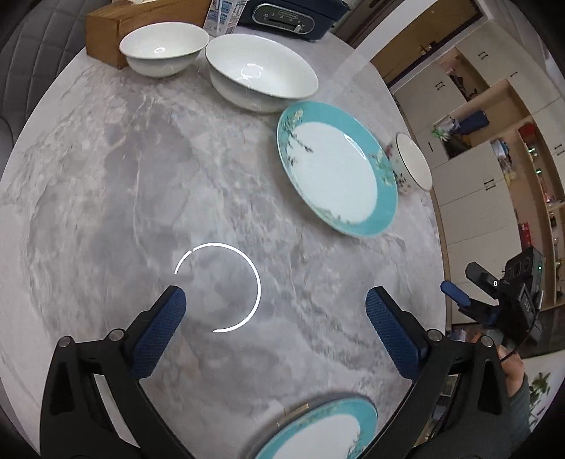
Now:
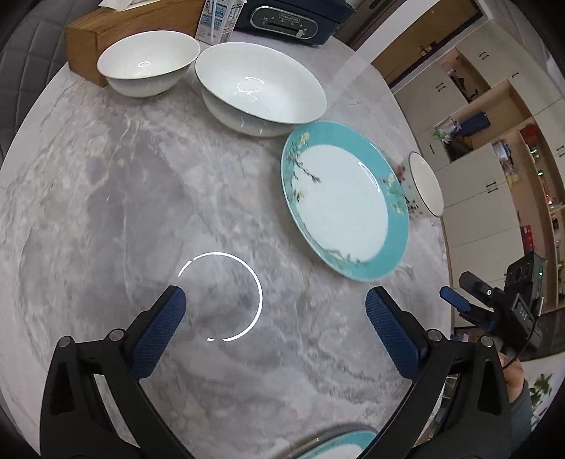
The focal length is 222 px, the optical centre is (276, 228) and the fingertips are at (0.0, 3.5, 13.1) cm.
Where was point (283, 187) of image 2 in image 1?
[279, 152]
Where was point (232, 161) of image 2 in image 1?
[235, 131]
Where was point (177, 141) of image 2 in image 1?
[187, 113]
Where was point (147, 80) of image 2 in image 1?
[162, 61]
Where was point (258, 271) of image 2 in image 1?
[255, 221]
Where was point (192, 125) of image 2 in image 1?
[200, 101]
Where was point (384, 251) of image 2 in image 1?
[373, 217]
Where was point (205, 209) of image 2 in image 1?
[210, 167]
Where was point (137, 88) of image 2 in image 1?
[153, 69]
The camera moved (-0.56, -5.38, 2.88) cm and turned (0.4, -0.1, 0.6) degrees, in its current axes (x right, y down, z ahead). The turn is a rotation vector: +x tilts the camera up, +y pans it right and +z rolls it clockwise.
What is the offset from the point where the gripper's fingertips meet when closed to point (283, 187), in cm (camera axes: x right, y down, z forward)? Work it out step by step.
In image 1: (279, 152)
Lens distortion: too large to triangulate
Depth ≈ 23.1 cm
Right of the camera = (x - centre x) * depth / focal length = (283 - 276) * 23.1 / 222 = 0.7 cm
Down from the camera = (y - centre y) * depth / focal length = (187 - 228) * 23.1 / 222 = -4.3 cm
Offset = (right, down, depth) - fingertips = (0.7, -4.3, 23.1) - (0.0, 3.5, 13.1) = (0.7, -7.8, 10.0) cm
Between the fingers? no
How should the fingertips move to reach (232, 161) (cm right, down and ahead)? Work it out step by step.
In image 1: (235, 131)
Lens distortion: too large to triangulate
Depth ≈ 26.7 cm
Right of the camera ≈ -5.5 cm
Down from the camera ≈ -8.4 cm
Offset = (right, down, depth) - fingertips = (-5.5, -8.4, 26.7) - (0.0, 3.5, 13.1) = (-5.5, -11.9, 13.6) cm
Between the fingers? no
